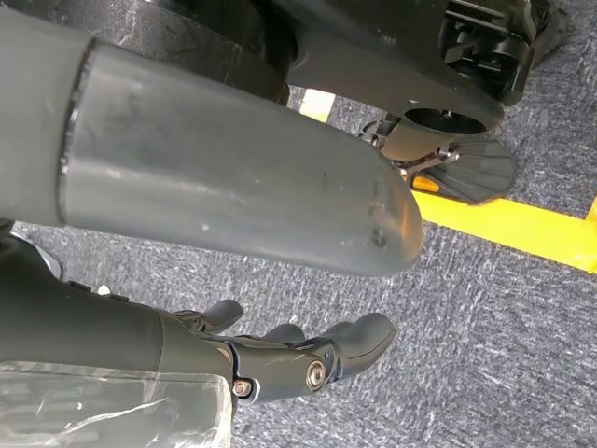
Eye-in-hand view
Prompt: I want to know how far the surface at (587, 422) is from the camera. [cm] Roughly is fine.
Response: Roughly 51 cm.

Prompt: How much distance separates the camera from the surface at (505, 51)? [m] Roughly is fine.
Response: The surface at (505, 51) sits about 0.20 m away.

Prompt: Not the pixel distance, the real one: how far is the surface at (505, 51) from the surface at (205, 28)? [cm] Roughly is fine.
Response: approx 15 cm

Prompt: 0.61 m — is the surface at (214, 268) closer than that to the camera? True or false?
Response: False.

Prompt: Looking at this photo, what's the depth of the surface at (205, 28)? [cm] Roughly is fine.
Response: Looks like 13 cm.

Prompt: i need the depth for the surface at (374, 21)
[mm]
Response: Depth: 163 mm.

